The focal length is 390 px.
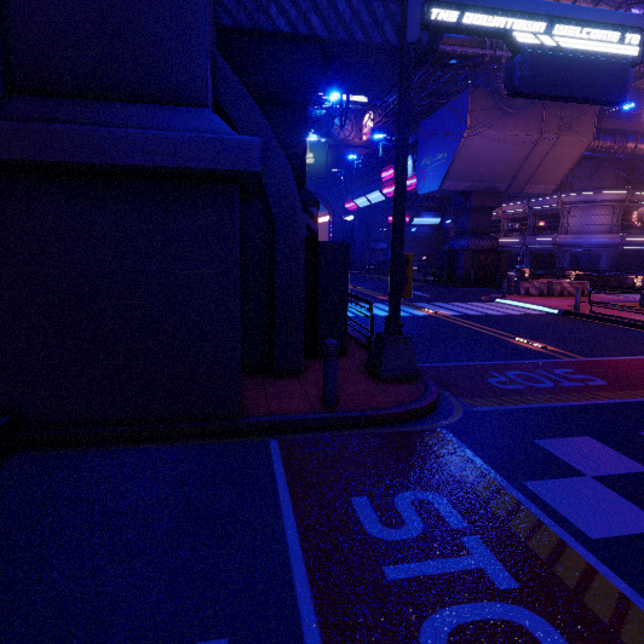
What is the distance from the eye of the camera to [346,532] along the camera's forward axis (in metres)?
3.86

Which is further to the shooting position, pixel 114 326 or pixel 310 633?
pixel 114 326

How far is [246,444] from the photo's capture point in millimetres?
5404

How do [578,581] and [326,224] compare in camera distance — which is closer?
[578,581]

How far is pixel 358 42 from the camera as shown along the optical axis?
339 inches

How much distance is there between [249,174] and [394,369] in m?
4.61

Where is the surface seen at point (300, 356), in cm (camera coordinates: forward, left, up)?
(795, 45, -69)

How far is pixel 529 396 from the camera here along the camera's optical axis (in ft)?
25.2

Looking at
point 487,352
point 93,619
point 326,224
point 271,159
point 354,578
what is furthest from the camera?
point 326,224

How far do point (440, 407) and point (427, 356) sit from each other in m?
3.43

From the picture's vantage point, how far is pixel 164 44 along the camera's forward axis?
5.01 metres

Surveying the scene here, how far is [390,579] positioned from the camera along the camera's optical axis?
3351 mm

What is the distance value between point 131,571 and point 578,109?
3612 cm

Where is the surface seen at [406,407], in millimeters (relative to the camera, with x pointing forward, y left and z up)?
(6425, -1342, -1364)

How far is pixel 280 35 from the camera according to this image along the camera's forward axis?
8.23 meters

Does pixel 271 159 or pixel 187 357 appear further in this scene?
pixel 271 159

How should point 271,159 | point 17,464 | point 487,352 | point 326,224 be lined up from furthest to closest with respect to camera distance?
point 326,224 → point 487,352 → point 271,159 → point 17,464

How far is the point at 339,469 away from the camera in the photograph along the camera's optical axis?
4.92 m

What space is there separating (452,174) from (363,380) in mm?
26640

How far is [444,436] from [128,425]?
179 inches

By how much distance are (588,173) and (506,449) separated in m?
48.1

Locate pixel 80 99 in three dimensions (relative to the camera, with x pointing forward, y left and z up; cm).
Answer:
(488, 324, 298)

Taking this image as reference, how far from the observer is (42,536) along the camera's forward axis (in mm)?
3573
